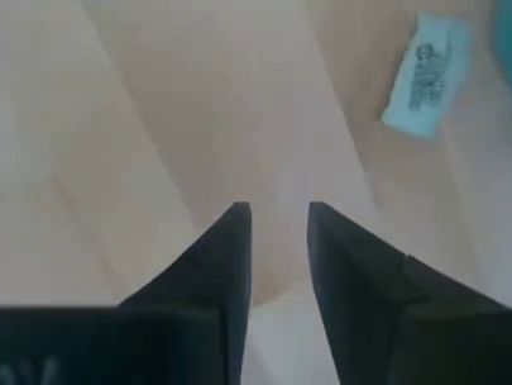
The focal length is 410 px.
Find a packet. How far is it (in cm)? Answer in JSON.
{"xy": [424, 76], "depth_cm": 20.6}
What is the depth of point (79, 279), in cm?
20.6
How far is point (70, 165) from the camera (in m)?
0.193
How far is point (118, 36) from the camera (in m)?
0.183
